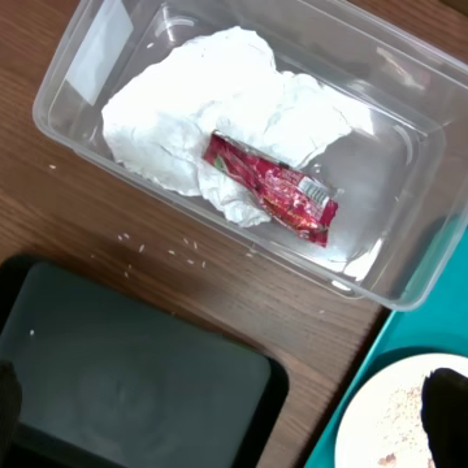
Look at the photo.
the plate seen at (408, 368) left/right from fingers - right 17.2 cm
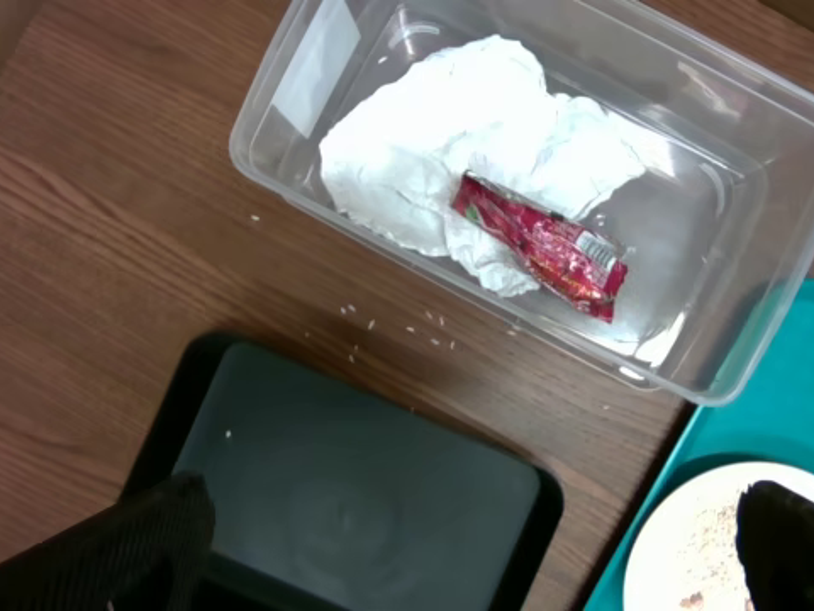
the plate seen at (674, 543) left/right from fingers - right 13.9 cm
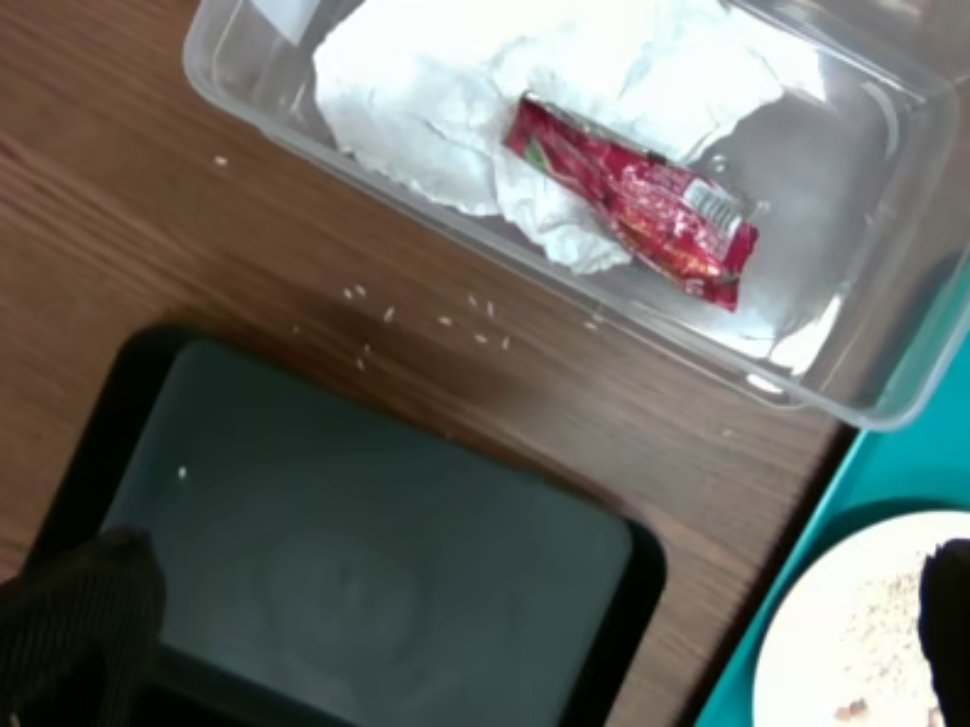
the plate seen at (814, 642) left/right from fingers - right 13.2 cm
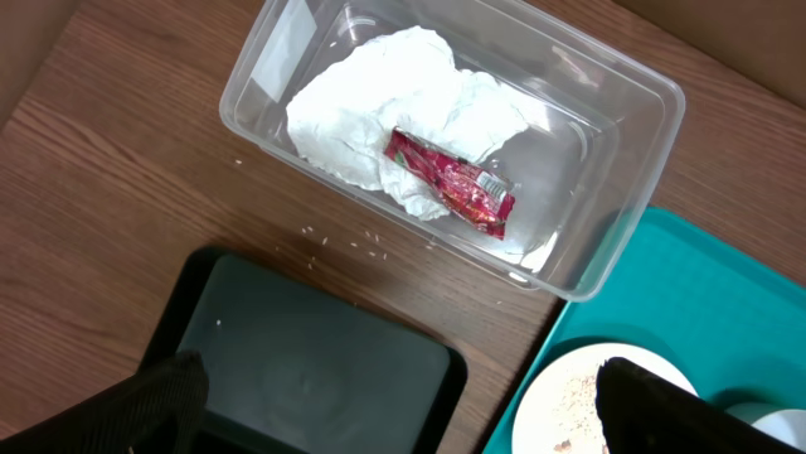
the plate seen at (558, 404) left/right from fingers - right 14.8 cm
